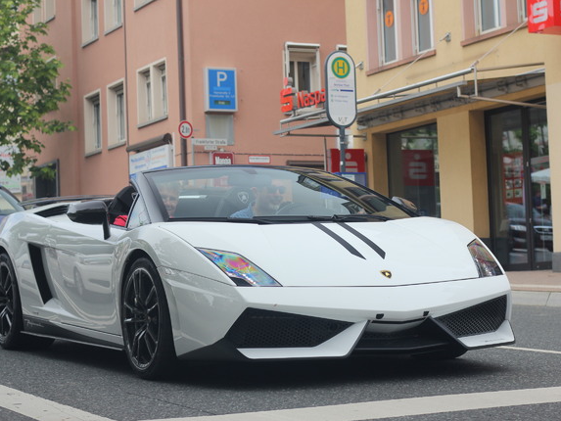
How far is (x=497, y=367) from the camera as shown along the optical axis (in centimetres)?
627

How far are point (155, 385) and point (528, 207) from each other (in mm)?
14641

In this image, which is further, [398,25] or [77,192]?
[77,192]

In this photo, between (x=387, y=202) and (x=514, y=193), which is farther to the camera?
(x=514, y=193)

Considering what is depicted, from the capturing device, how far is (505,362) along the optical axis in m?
6.53

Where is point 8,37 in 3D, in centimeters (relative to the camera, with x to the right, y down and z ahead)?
(-759, -482, 3137)

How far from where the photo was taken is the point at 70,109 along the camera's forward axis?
35798 mm

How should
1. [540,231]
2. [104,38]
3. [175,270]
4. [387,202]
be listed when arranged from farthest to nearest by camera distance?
[104,38] → [540,231] → [387,202] → [175,270]

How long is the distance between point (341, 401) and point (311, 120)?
17.9m

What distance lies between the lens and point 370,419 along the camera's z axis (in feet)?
14.9

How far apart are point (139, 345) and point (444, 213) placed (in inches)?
626

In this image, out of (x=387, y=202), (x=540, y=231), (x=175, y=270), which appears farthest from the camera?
(x=540, y=231)

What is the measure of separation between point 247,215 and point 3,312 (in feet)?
9.04

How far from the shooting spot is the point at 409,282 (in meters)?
5.57

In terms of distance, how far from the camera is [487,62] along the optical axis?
19.4 m

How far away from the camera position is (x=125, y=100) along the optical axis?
32.0 meters

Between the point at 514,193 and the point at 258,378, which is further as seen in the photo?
the point at 514,193

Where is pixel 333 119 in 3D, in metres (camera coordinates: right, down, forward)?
(0.75, -1.29, 16.02)

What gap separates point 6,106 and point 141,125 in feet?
13.9

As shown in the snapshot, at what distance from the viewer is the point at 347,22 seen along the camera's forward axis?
24.2 metres

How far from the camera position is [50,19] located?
37.4 metres

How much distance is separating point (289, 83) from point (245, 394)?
21444 mm

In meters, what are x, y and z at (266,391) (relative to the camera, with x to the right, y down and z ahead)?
(-0.07, 0.88, 5.46)
